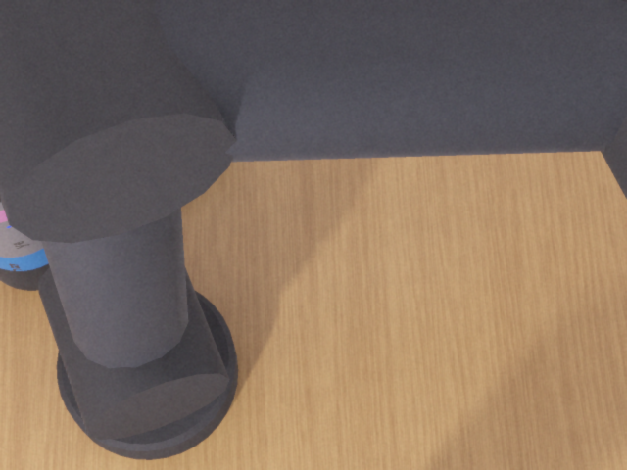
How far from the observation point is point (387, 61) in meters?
0.466

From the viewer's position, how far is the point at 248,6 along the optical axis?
46.7 cm

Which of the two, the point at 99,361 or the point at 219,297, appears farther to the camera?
the point at 219,297

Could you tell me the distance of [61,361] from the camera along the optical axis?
818 millimetres

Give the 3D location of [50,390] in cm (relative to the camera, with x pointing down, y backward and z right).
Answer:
(10.5, -84.7, -17.8)

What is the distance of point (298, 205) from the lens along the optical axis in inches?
35.26

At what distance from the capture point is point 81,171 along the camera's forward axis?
1.466 feet

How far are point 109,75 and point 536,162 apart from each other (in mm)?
526

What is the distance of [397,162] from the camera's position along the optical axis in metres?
0.907

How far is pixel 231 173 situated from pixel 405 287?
151 mm

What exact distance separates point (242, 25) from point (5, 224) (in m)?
0.349

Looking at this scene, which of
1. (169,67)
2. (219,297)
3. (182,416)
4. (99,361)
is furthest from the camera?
(219,297)

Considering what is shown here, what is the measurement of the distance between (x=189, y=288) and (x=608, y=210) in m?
0.318

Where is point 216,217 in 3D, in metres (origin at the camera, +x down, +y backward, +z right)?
(-0.012, -0.892, -0.070)

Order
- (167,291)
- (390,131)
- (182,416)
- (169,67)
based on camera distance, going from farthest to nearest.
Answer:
1. (182,416)
2. (167,291)
3. (390,131)
4. (169,67)

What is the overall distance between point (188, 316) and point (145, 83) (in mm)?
321

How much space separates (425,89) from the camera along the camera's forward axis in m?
0.470

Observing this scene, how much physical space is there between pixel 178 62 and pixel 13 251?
384mm

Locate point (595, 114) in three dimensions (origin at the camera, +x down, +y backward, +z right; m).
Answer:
(-0.047, -0.485, 0.109)

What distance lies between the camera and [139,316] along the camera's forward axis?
25.29 inches

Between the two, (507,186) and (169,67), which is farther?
(507,186)

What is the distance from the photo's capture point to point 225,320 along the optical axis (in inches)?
34.01

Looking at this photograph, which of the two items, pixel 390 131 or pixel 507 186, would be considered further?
pixel 507 186
